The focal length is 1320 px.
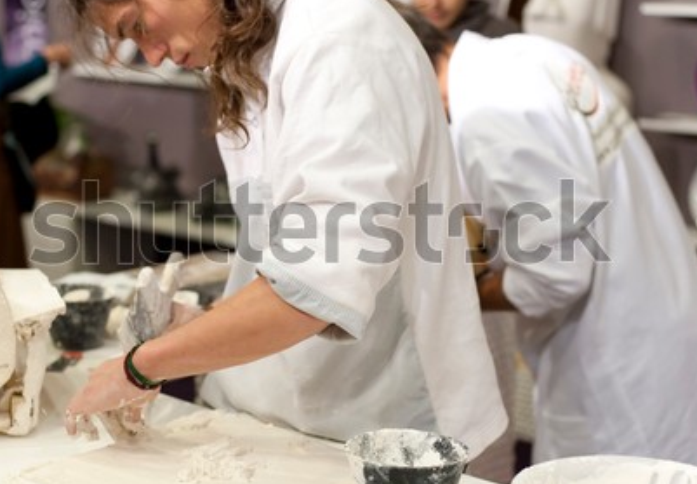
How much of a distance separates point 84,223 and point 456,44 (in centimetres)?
390

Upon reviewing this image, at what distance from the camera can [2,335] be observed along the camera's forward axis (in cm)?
183

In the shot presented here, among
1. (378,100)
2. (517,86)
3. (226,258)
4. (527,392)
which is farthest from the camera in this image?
(527,392)

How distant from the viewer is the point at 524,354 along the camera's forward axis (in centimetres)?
270

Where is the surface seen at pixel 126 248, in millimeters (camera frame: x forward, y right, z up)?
(6081, -1029, -28)

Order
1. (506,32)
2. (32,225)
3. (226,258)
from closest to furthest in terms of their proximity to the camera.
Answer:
(226,258)
(506,32)
(32,225)

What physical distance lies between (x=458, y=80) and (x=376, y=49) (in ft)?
2.70

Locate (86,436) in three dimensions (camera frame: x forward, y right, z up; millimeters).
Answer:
(1884, -376, -278)

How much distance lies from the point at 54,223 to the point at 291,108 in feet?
13.7

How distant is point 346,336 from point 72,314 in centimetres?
81

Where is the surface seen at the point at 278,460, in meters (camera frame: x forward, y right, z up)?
(1.74, -0.09, -0.29)

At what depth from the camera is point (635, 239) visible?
2471mm

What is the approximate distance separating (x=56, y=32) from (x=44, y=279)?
4.55m

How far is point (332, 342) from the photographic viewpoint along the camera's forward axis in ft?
6.03

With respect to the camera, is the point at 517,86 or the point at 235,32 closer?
the point at 235,32

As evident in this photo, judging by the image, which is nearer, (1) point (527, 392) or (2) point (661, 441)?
(2) point (661, 441)

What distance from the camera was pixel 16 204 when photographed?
4.64 metres

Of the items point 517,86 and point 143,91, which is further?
point 143,91

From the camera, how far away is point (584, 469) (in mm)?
1526

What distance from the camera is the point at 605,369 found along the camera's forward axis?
2.53 m

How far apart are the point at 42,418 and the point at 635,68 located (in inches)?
122

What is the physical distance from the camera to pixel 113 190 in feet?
20.1

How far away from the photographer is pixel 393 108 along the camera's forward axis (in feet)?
5.27
